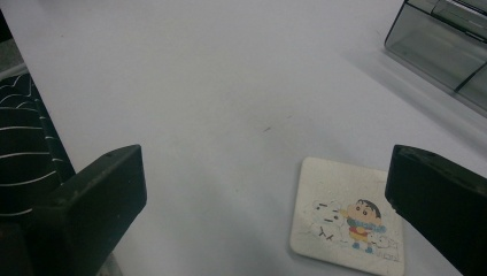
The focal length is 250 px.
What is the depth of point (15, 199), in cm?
15.8
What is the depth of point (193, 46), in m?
0.222
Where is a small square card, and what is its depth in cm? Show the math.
Pixel: (347, 223)
Endpoints: (295, 205), (401, 227)
Size in the image = sqrt((401 - 295)**2 + (227 - 205)**2) = 108 px
Physical size ~ 5.9 cm
Distance = focal length * physical size / size in the image = 250 * 5.9 / 108 = 13.7 cm
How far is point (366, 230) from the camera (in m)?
0.137
